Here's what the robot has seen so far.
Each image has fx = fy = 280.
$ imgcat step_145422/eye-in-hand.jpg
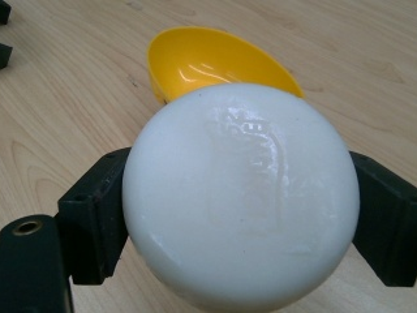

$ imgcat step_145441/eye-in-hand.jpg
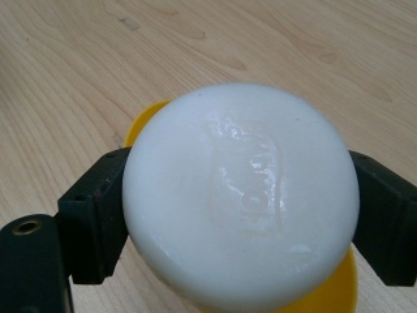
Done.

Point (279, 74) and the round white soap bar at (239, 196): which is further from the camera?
point (279, 74)
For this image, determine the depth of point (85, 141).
20.4cm
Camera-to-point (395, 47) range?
23.3cm
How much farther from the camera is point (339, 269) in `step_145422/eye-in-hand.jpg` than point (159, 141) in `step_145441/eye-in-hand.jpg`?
9.1cm
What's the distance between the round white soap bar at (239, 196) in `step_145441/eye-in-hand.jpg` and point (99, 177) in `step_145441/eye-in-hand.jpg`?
3.9cm
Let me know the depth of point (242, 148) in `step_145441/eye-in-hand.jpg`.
7.6cm
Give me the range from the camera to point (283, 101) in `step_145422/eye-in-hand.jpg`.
8.2cm
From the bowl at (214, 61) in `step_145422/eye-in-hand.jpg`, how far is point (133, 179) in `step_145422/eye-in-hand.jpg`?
16.1cm
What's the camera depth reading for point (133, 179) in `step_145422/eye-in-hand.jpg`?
7.7cm
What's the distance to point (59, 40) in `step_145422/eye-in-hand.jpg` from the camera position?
29.3cm
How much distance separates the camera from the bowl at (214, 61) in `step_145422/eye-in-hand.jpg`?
21.5cm
